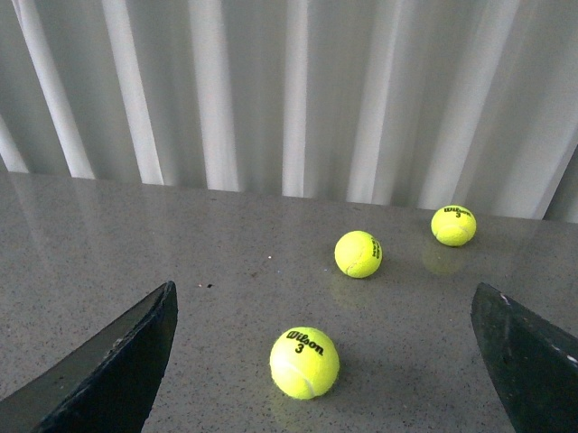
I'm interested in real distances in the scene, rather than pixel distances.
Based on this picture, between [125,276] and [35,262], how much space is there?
0.140 m

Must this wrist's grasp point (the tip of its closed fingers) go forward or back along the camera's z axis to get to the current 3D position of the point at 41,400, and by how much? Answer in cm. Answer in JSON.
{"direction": "back", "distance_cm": 4.2}

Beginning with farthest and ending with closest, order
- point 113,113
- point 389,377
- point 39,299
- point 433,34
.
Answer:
point 113,113
point 433,34
point 39,299
point 389,377

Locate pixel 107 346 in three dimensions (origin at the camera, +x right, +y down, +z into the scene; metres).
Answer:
(-0.036, 0.025, 0.072)

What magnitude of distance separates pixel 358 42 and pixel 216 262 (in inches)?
16.25

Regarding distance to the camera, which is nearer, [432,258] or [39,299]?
[39,299]

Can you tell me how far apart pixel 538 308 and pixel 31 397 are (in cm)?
57.4

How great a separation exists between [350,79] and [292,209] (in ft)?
0.824

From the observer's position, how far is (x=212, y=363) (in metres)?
0.383

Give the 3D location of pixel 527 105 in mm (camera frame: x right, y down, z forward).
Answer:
(400, -194, 598)

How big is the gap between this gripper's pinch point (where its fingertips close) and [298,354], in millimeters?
248

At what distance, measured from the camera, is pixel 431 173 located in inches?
26.54

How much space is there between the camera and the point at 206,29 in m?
0.578

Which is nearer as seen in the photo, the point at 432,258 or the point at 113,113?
the point at 432,258

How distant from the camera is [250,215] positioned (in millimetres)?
660

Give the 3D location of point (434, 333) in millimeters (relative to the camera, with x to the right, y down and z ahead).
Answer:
(177, 135, 434)

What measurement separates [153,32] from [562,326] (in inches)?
29.32

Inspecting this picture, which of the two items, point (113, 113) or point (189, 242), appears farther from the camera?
point (113, 113)

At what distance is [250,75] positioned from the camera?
24.26 inches

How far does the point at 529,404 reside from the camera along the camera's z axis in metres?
0.079

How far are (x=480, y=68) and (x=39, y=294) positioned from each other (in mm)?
721

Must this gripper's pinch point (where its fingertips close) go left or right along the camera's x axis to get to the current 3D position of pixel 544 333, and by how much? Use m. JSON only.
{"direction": "right", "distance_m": 0.046}

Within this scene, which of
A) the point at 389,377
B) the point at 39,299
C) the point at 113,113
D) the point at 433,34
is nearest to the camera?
the point at 389,377

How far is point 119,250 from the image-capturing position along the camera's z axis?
21.59 inches

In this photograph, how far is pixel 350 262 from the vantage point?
0.493m

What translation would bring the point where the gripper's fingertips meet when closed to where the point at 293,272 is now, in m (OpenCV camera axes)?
(-0.003, 0.052, 0.420)

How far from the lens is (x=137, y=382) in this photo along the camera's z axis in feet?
0.257
